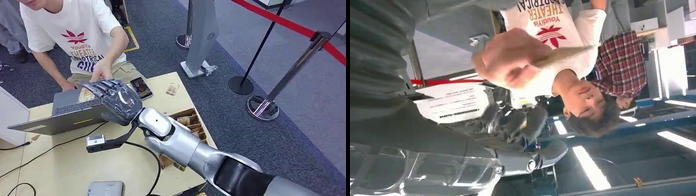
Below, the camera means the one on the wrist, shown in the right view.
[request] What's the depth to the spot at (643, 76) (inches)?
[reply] 66.3 in
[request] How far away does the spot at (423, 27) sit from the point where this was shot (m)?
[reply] 2.515 m
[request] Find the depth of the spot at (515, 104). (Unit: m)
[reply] 2.022 m
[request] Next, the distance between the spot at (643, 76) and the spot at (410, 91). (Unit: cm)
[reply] 200.3 cm
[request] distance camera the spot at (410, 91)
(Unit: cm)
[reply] 120.5 cm
